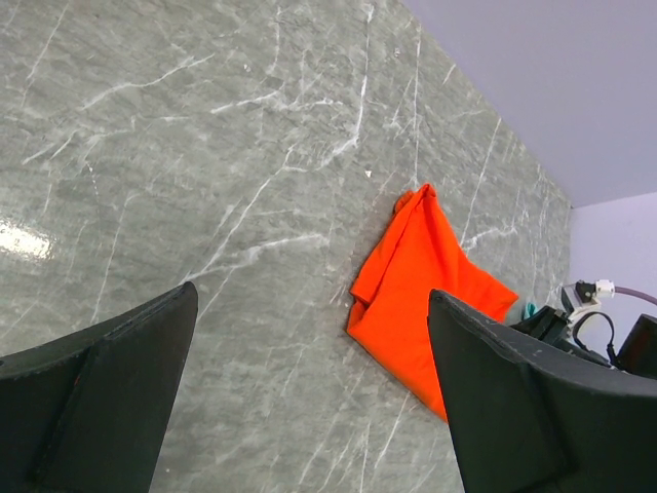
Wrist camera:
Give me the range from the camera to pixel (51, 55). Spell it out.
=> two hundred eighty-one millimetres
what depth is pixel (438, 83) at
Spell it out.
=> six hundred six millimetres
what is distance of pixel (615, 83) to the camera
Spell it out.
=> six hundred twenty-two millimetres
